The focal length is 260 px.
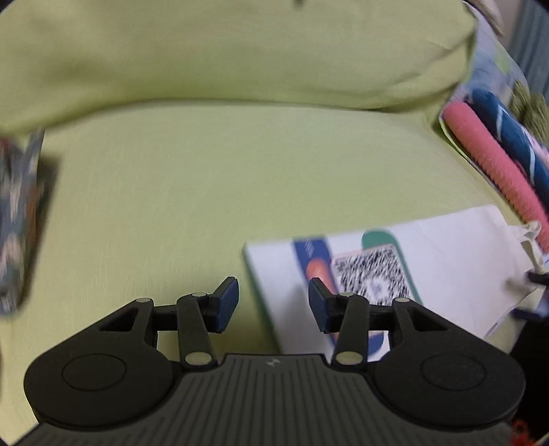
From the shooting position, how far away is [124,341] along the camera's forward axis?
5.9 cm

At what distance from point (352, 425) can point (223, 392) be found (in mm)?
29

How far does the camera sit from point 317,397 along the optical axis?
4.7cm

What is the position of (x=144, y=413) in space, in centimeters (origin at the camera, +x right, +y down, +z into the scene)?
(-2.7, 4.0, 3.6)

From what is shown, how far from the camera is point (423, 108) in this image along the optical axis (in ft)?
1.752

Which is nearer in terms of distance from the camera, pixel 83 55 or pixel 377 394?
pixel 377 394

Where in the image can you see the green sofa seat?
[171, 205]

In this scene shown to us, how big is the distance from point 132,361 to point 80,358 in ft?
0.058

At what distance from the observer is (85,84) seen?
0.259 m

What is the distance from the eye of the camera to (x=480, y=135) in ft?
1.483

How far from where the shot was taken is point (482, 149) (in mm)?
447

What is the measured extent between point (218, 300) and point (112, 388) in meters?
0.062

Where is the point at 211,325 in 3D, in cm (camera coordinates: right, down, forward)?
(-2.6, 4.2, 9.5)

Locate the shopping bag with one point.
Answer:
(452, 260)

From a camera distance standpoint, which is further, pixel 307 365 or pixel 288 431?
pixel 307 365

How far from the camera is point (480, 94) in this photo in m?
0.455

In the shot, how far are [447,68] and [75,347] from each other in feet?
2.370

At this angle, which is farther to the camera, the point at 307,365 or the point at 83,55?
the point at 83,55

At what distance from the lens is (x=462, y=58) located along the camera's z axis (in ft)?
1.360
